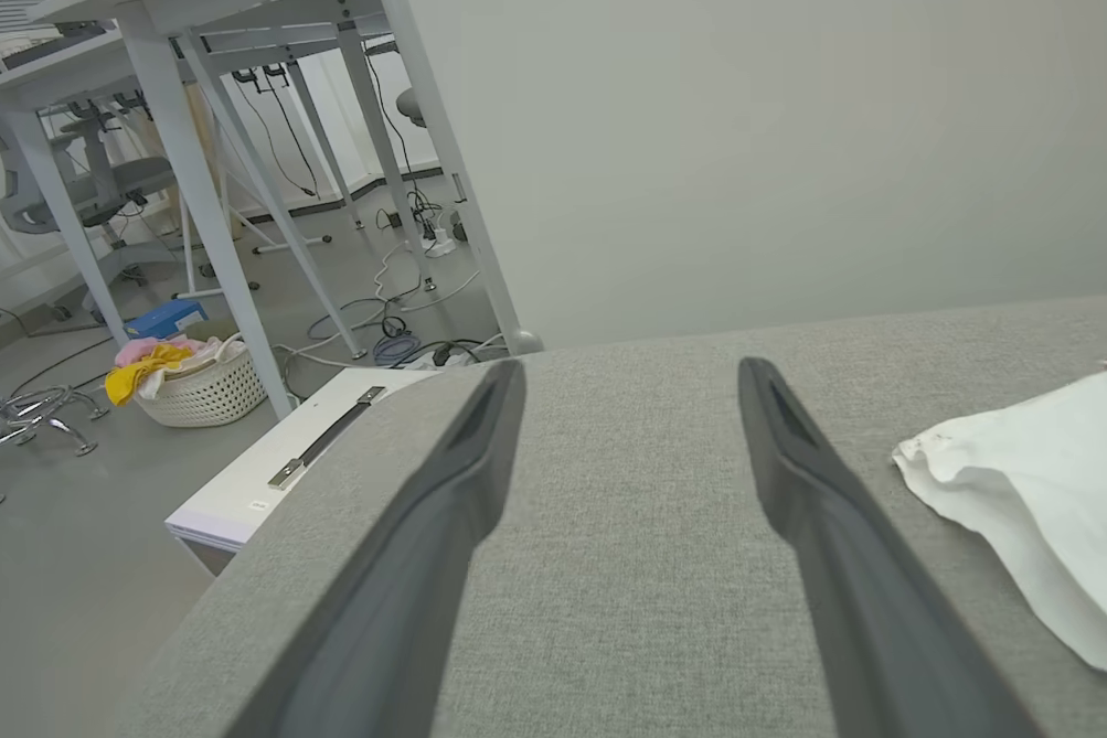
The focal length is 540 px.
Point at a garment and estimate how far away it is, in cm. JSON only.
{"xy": [120, 384], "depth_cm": 105.3}
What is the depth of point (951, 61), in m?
0.459
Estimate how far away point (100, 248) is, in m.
2.288
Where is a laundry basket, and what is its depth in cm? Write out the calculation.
Position in the image: (204, 398)
Endpoints: (189, 372), (220, 423)
Size in pixels = √((220 - 189)² + (423 - 372)²) = 60 px
Physical size ≈ 12.9 cm
Depth = focal length · physical size / size in pixels = 540 · 12.9 / 60 = 116.1 cm
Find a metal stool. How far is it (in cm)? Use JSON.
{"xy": [8, 420], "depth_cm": 117.3}
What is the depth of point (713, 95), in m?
0.510
